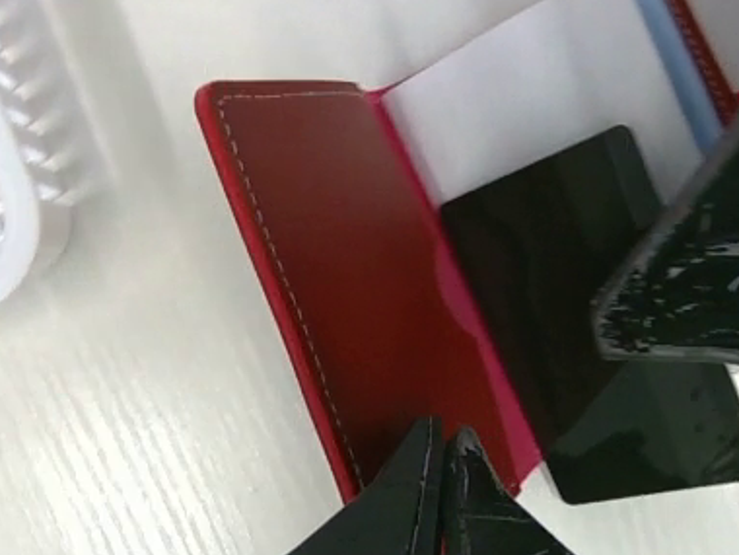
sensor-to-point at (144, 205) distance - 20.6 centimeters
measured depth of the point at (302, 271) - 13.7 centimeters
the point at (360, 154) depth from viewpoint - 16.9 centimeters
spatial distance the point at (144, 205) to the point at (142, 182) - 0.6 centimeters
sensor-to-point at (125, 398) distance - 20.6 centimeters
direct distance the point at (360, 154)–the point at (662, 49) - 7.4 centimeters
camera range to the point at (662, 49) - 17.4 centimeters
